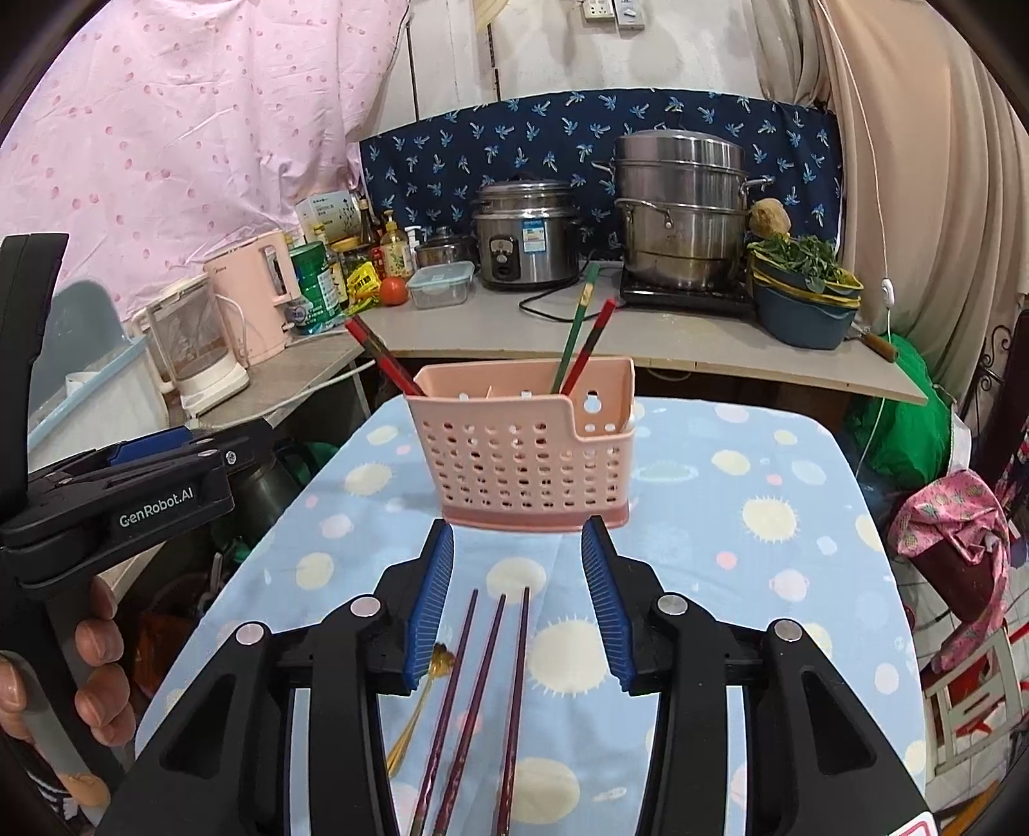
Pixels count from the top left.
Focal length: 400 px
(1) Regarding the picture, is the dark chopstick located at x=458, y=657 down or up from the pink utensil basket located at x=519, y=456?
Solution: Down
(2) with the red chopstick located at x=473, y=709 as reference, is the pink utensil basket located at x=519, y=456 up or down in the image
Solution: Up
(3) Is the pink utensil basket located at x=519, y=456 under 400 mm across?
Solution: Yep
